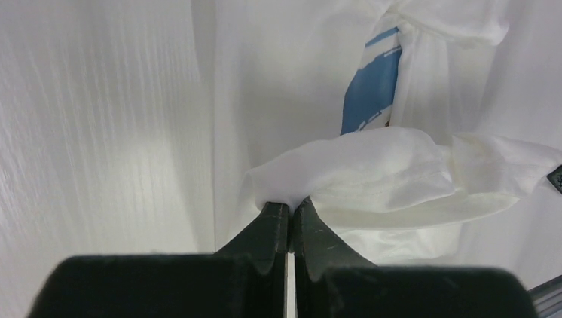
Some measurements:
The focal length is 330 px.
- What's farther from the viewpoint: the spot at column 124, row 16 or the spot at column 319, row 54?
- In this photo, of the spot at column 124, row 16 and the spot at column 319, row 54, the more distant one is the spot at column 319, row 54.
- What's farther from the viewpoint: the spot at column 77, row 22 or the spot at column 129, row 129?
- In this photo, of the spot at column 77, row 22 and the spot at column 129, row 129, the more distant one is the spot at column 129, row 129.
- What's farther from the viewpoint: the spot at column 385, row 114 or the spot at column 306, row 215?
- In this photo, of the spot at column 385, row 114 and the spot at column 306, row 215, the more distant one is the spot at column 385, row 114.
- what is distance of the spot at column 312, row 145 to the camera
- The spot at column 312, row 145 is at a depth of 5.9 inches.
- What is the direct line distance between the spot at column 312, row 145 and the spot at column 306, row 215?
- The estimated distance from the spot at column 306, row 215 to the spot at column 312, row 145 is 1.9 inches.
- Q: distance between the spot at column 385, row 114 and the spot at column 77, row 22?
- As the crow flies, the spot at column 385, row 114 to the spot at column 77, row 22 is 7.9 inches.
